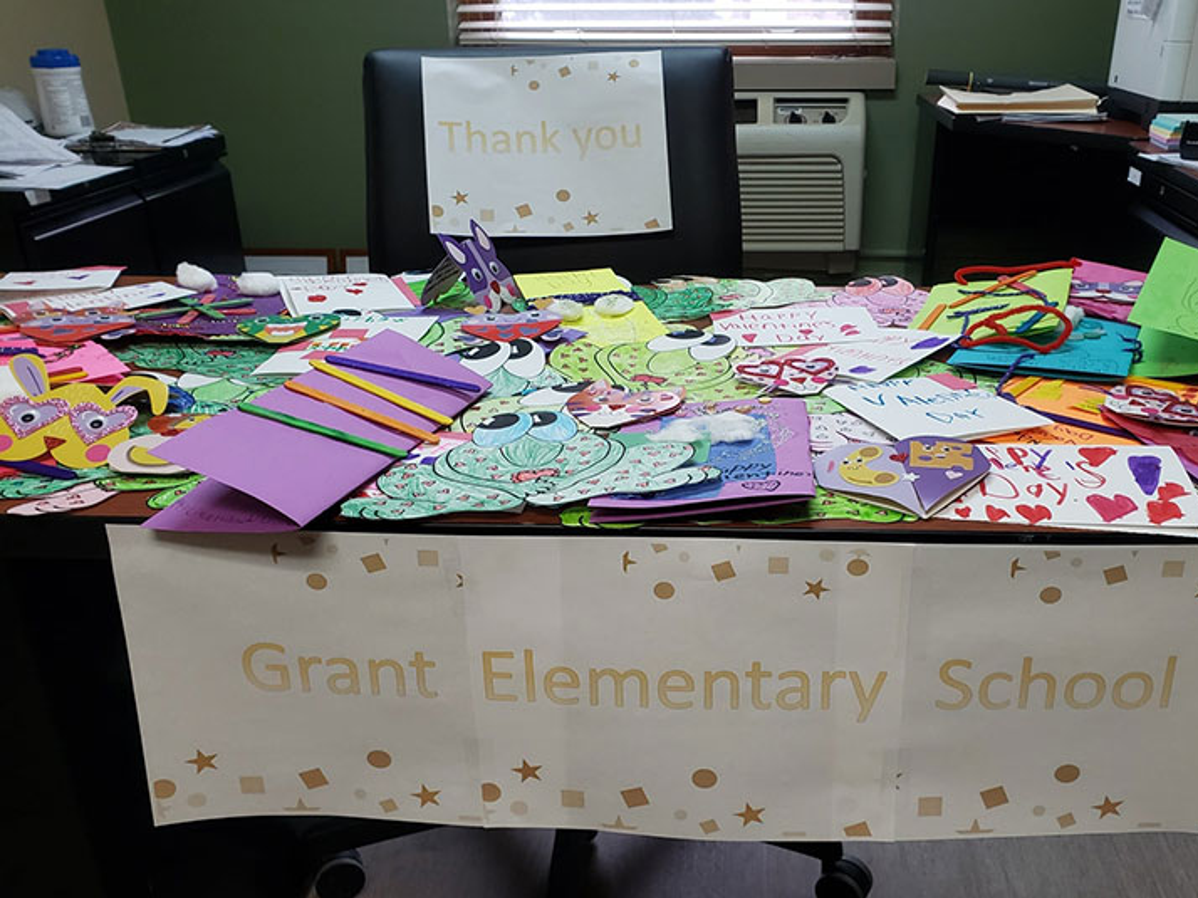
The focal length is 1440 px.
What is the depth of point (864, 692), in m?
1.102
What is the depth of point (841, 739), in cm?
111.9
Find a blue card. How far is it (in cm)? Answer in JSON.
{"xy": [1066, 358], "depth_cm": 132.2}
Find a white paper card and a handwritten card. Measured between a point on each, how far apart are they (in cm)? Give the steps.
White paper card: at (546, 143), depth ≈ 176.1 cm
Handwritten card: at (1081, 487), depth ≈ 108.3 cm
Difference across the image ≈ 64.0 cm
Depth difference = 176.1 - 108.3 = 67.8 cm
Straight-line distance = sqrt(difference across the image^2 + depth difference^2) = sqrt(64.0^2 + 67.8^2) = 93.2 cm
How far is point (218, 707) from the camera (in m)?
1.132
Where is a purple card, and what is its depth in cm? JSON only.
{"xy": [302, 452], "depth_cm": 110.0}
